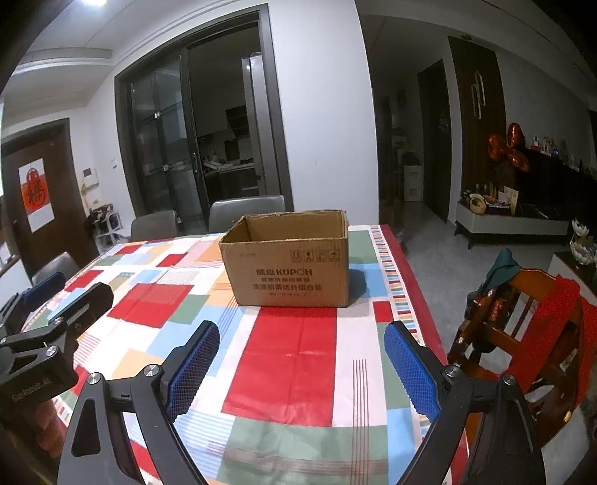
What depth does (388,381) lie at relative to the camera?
28.2 cm

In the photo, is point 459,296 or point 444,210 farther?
point 444,210

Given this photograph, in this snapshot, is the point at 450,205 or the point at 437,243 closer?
the point at 437,243

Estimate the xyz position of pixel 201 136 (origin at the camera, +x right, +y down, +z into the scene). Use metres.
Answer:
(-1.766, -2.119, 3.378)

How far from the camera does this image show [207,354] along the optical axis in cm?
9.9

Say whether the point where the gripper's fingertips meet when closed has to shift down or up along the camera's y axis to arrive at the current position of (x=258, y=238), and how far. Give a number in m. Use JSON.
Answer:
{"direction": "up", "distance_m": 0.082}

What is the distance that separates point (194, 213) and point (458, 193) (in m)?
2.727

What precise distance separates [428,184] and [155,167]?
3451 mm

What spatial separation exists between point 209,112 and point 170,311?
3.924m

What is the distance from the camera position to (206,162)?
3508mm

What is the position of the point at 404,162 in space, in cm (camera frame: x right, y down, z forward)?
(163.6, -150.2, 319.4)

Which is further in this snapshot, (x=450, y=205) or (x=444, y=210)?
(x=444, y=210)

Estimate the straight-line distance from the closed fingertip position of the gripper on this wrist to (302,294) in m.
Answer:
0.306

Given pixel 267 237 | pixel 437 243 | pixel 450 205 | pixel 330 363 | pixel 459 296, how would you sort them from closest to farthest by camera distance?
pixel 330 363, pixel 267 237, pixel 459 296, pixel 437 243, pixel 450 205

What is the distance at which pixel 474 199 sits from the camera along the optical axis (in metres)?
1.726

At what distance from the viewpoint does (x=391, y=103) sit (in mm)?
3079

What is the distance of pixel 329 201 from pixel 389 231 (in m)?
0.876

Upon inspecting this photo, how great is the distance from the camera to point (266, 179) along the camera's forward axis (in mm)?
1768

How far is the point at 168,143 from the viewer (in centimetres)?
154.5

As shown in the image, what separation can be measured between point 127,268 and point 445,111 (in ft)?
10.569

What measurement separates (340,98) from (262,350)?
4.763ft

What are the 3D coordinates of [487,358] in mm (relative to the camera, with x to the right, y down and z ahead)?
(1032, 564, 874)

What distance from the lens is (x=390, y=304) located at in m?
0.425

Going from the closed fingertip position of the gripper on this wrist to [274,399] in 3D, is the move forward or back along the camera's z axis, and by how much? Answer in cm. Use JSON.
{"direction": "forward", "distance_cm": 15.3}

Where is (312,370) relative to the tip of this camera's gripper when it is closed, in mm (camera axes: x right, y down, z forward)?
(16, 136, 192)

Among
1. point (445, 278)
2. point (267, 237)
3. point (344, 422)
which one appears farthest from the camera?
point (445, 278)

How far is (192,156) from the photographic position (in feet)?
5.163
